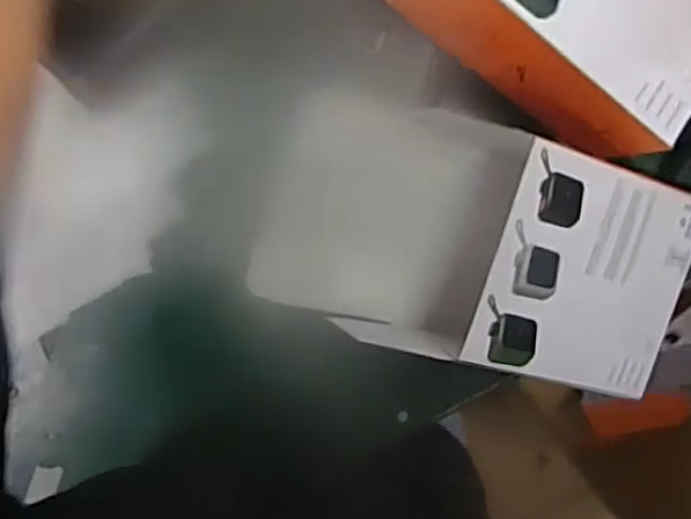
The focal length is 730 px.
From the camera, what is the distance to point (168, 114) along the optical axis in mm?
395

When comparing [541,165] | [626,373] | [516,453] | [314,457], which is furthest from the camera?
[516,453]

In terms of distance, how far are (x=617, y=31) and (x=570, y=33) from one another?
0.021 meters

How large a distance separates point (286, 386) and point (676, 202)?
24.4 centimetres

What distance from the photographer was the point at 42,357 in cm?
40.2

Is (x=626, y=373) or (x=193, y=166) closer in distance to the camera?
(x=626, y=373)

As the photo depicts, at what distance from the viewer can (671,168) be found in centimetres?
38.1

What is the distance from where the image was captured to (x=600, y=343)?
0.332 meters

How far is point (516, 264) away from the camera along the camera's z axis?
300 mm

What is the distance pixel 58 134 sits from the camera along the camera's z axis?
384 millimetres

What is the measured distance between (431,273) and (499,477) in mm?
878

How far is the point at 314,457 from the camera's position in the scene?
0.455 m

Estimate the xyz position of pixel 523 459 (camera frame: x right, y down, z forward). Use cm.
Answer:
(27.4, 30.7, 112.9)

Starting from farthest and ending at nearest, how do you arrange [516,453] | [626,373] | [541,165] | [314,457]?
[516,453]
[314,457]
[626,373]
[541,165]

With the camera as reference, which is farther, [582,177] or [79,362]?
[79,362]

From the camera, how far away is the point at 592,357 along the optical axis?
33.1 centimetres

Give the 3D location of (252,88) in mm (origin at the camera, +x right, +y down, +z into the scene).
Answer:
(-51, -95, 406)

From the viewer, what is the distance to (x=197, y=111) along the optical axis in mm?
400

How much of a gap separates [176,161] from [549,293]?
0.212m

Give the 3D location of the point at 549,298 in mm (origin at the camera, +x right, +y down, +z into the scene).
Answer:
(87, 17, 313)

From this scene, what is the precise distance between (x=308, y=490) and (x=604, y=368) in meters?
0.204

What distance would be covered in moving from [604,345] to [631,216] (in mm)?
60
